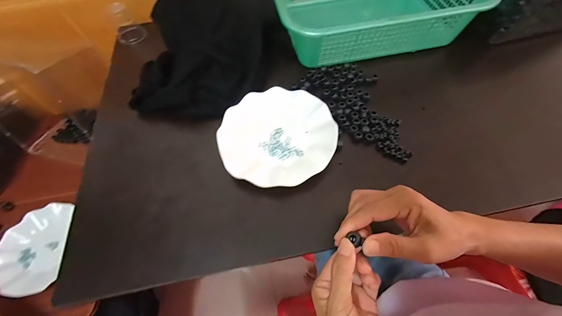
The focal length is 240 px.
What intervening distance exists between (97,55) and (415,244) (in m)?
0.795

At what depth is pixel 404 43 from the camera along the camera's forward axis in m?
0.467

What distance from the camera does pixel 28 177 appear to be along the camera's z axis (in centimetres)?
69.0

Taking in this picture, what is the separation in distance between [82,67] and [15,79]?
0.515ft

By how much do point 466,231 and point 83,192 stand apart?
509 mm

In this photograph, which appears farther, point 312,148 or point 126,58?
point 126,58

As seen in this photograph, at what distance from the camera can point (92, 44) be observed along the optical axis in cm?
61.3

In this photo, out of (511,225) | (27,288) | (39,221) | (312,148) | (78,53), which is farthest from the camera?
(78,53)

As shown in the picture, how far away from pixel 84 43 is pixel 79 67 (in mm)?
72

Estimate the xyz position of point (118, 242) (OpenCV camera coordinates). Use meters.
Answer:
(-0.222, 0.115, 0.333)

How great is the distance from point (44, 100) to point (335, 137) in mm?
799

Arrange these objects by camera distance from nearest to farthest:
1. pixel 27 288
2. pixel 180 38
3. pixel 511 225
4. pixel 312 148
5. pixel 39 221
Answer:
pixel 511 225, pixel 312 148, pixel 180 38, pixel 27 288, pixel 39 221

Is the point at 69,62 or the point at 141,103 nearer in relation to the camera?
the point at 141,103

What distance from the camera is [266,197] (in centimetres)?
37.5

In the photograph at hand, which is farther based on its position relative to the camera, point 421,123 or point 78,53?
point 78,53

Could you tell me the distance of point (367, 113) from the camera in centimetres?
41.3

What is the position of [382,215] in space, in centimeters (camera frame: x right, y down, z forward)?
(10.2, 5.8, 24.6)

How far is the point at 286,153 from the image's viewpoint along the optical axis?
391mm

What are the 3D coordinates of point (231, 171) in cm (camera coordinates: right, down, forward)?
(-7.3, 2.0, 36.1)

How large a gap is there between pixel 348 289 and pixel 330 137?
0.739ft

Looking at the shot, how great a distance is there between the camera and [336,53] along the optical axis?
458 mm

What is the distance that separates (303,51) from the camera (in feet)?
1.547

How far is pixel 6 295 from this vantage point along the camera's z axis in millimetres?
472
